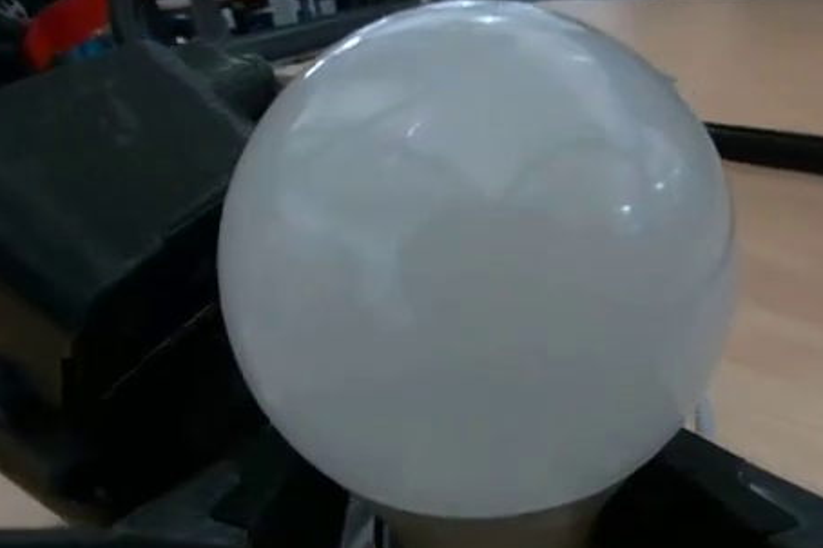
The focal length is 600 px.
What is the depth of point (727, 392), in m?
0.223
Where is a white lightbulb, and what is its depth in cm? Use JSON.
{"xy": [477, 251], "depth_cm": 5.8}
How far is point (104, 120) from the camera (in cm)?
10.0
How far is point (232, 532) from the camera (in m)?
0.058
